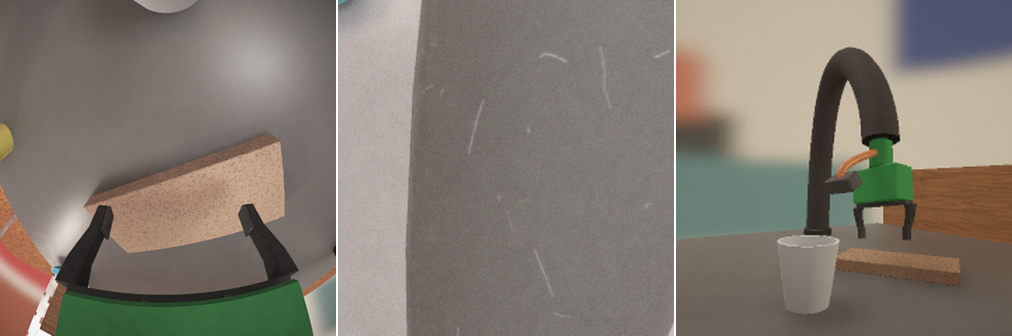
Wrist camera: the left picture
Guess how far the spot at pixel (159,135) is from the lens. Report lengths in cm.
15.6cm
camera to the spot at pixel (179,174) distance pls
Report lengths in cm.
15.6cm
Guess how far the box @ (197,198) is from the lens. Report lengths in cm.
16.3cm
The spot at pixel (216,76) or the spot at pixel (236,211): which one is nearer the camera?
the spot at pixel (216,76)
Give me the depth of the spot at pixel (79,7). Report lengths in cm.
9.4cm
